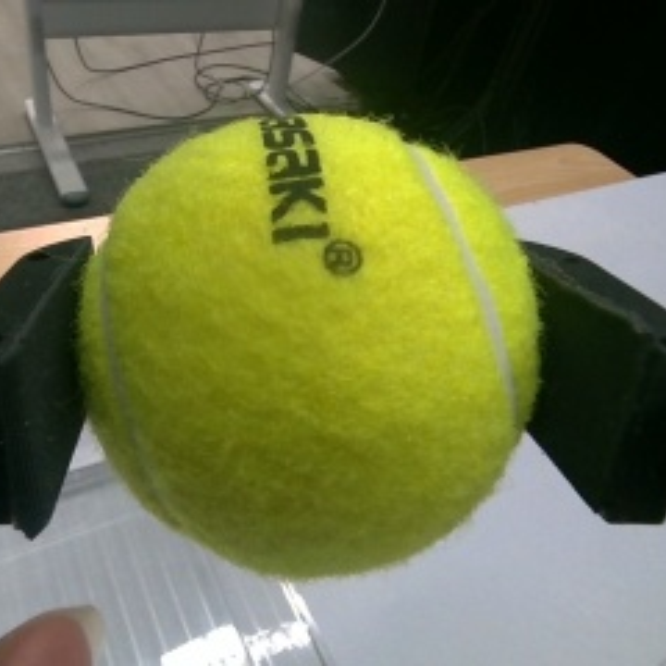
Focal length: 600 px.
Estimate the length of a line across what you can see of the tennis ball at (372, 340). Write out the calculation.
True span ~ 6.7 cm
Edges: (81, 365), (538, 327)
Span in the image = sqrt((538 - 81)**2 + (365 - 327)**2) = 459 px
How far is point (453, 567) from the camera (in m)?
0.275
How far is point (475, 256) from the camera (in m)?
0.081
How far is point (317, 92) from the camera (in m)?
2.172
